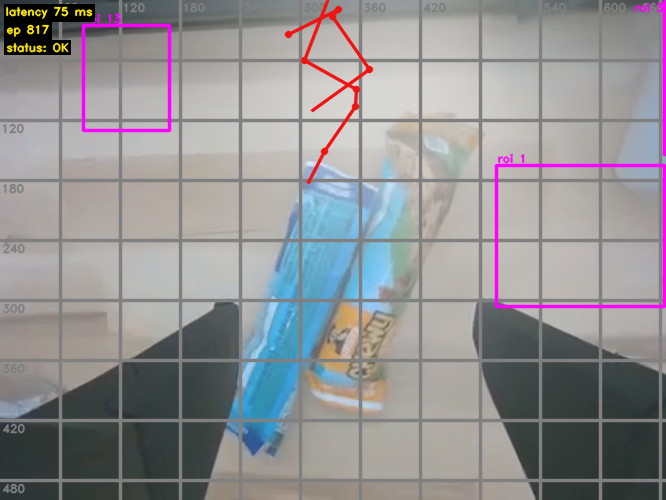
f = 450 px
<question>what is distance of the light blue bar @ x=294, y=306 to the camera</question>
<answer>7.5 in</answer>
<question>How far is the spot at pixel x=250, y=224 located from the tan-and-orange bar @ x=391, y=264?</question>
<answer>2.7 in</answer>
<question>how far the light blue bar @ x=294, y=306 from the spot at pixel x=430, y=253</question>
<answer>2.6 in</answer>
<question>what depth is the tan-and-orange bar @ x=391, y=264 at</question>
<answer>7.1 in</answer>
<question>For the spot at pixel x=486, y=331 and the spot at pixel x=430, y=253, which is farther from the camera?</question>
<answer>The spot at pixel x=430, y=253</answer>
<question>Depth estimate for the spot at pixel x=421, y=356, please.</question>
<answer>8.4 in</answer>
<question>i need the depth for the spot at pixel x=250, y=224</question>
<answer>8.1 in</answer>
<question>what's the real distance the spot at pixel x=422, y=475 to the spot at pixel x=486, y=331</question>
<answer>6.1 in</answer>
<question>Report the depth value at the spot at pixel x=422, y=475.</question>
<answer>8.8 in</answer>
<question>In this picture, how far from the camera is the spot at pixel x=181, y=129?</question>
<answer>7.9 in</answer>
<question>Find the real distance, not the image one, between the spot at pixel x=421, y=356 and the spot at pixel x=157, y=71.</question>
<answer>6.9 in</answer>
